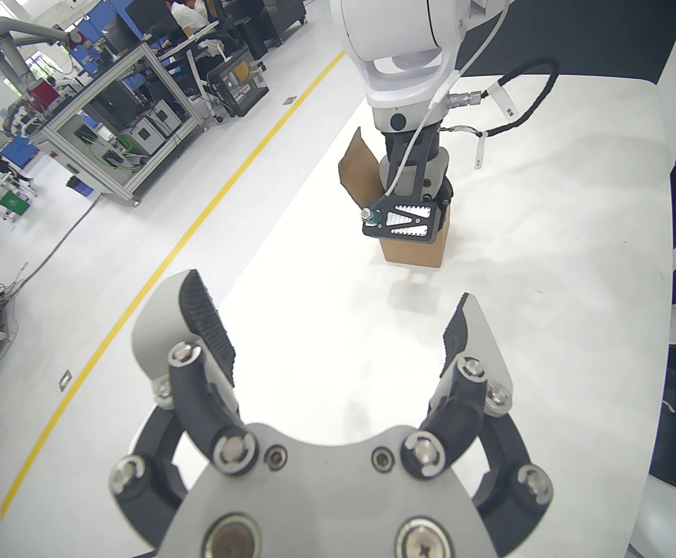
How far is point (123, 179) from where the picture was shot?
2.271 metres

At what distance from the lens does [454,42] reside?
0.177 metres

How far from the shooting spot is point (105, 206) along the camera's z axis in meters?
2.757

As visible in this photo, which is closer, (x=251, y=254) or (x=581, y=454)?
(x=581, y=454)

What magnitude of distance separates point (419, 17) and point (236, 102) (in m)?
2.969

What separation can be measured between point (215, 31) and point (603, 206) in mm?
3625

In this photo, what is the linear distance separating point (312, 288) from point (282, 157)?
5.779 ft

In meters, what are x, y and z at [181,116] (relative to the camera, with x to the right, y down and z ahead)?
(-1.569, -1.753, 2.573)

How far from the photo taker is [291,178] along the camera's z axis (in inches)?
67.57

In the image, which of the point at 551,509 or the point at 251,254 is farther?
the point at 251,254

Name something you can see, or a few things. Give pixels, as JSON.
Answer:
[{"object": "brown carton", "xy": [413, 249]}]

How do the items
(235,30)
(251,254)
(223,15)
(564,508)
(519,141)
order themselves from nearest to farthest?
(564,508), (519,141), (251,254), (223,15), (235,30)

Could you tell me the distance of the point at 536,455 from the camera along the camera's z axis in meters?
0.233

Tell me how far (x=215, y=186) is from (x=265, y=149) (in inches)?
19.99

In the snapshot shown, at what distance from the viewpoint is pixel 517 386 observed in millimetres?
268

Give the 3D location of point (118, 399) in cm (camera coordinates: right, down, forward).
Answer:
(-119.7, 66.6, 135.7)

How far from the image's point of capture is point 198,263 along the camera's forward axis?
5.396 ft

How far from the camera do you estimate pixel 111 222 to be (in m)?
2.468
